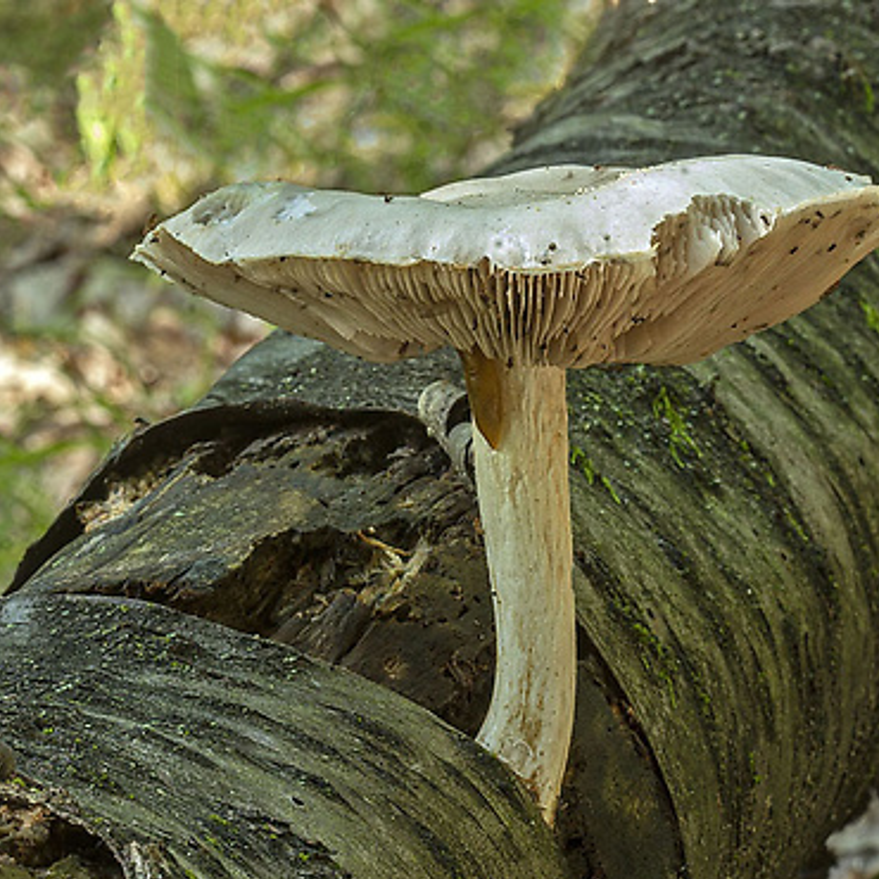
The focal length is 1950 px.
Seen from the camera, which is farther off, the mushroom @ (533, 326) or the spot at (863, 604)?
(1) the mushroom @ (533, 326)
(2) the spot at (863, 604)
(2)
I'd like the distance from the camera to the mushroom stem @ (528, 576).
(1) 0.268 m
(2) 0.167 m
(1)
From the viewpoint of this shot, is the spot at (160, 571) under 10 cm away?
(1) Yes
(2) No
(2)
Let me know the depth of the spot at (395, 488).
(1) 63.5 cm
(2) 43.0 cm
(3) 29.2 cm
(3)
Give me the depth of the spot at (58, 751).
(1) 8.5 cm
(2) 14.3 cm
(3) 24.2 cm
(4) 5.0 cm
(3)
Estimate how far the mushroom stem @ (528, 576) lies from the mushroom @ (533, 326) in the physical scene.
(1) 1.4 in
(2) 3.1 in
(1)
